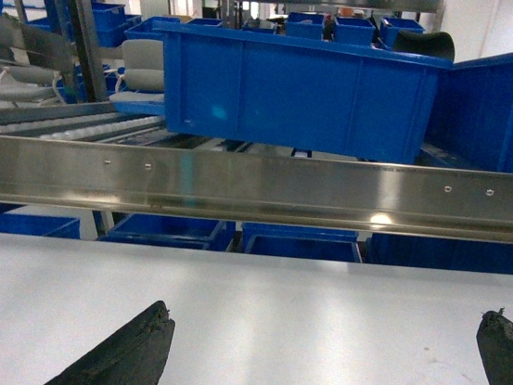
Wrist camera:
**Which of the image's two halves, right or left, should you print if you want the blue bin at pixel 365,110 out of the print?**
Left

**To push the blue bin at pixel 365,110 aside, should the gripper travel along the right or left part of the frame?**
Right

